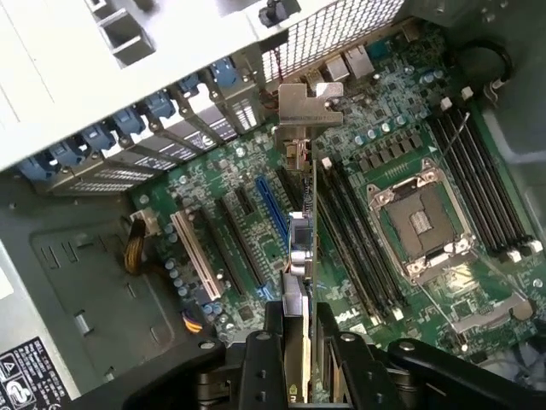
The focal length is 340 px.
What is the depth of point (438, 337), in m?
0.309
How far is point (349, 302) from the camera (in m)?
0.310
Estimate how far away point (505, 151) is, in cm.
29.7
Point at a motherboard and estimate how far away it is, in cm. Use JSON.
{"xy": [431, 258], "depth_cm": 30.1}
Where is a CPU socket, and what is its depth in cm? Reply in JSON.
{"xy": [421, 224], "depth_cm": 30.4}
